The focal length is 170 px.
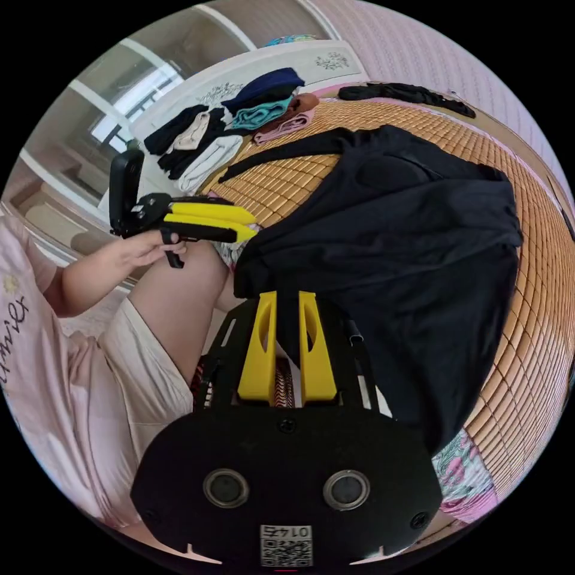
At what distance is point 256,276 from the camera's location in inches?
12.88

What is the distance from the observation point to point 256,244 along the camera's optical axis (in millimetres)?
342

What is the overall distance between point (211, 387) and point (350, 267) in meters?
0.250

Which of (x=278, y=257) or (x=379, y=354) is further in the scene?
(x=278, y=257)

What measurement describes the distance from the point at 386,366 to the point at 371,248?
17.9 centimetres

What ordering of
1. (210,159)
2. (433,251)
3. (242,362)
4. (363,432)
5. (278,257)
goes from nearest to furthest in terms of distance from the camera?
1. (363,432)
2. (242,362)
3. (433,251)
4. (278,257)
5. (210,159)

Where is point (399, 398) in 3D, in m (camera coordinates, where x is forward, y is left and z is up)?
(0.176, -0.159, -0.146)

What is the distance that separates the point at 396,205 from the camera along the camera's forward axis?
233 mm

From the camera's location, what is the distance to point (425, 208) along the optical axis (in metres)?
0.208

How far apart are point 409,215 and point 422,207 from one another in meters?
0.033

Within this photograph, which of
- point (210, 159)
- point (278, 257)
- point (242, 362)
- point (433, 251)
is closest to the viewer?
point (242, 362)

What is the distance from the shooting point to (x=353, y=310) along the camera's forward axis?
242 mm

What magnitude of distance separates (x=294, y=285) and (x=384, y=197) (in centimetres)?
22.8

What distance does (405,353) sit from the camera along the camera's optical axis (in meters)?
0.191

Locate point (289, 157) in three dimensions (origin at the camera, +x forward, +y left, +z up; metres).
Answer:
(0.427, -0.014, 0.422)

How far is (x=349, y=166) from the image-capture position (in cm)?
29.2

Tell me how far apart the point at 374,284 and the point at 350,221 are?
4.66 inches

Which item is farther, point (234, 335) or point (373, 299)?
point (373, 299)

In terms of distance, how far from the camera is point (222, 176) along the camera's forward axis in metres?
0.592

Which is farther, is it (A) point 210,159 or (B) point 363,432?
(A) point 210,159

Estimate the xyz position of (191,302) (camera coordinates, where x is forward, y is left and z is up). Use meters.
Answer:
(0.368, 0.224, -0.023)

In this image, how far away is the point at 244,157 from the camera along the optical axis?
58.7 centimetres

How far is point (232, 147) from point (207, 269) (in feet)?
1.883
